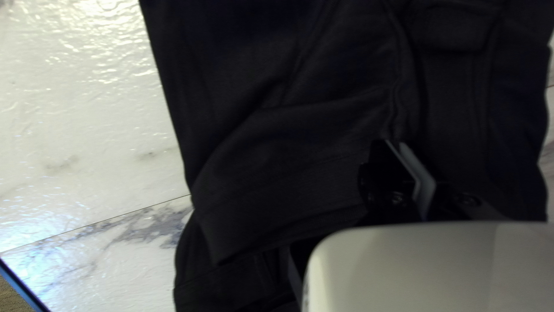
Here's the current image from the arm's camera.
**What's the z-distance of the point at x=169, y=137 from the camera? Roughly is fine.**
about 22 cm

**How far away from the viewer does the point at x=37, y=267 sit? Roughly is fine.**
about 27 cm

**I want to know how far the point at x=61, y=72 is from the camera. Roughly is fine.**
about 20 cm

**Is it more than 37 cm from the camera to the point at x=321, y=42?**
no

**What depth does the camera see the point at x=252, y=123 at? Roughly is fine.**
about 19 cm

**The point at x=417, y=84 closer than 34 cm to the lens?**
yes

